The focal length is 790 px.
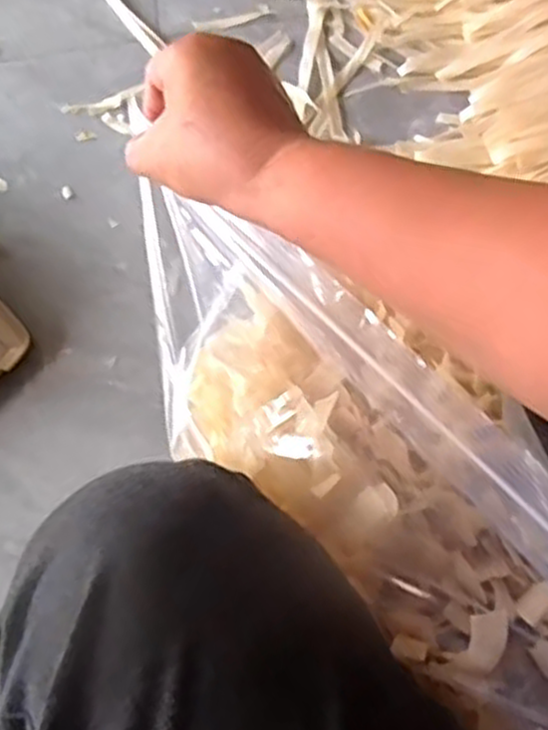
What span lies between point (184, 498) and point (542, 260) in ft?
0.677

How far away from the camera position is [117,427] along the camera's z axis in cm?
83.9

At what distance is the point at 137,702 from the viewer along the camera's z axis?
333 millimetres

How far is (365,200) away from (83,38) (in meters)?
0.909

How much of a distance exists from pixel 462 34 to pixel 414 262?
0.826 m

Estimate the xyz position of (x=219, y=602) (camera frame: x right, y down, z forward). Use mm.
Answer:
(-23, 102, 352)

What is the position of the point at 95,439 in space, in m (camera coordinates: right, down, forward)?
(-0.184, 0.075, 0.835)

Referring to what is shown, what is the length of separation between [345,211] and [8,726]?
278 millimetres

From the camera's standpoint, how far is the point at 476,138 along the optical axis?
35.72 inches

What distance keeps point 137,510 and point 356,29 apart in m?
0.849

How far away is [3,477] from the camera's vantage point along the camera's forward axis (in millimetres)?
823

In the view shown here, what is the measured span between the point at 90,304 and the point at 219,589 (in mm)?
588

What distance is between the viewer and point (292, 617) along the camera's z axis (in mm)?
364

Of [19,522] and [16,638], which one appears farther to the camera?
[19,522]

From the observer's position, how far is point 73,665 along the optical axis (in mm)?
343

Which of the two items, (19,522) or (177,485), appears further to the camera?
(19,522)

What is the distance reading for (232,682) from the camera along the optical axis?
33.8 cm

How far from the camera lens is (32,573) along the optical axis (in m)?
0.388

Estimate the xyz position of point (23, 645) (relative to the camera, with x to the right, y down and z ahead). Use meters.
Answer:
(-0.114, 0.127, 0.378)

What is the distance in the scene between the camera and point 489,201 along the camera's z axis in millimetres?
271
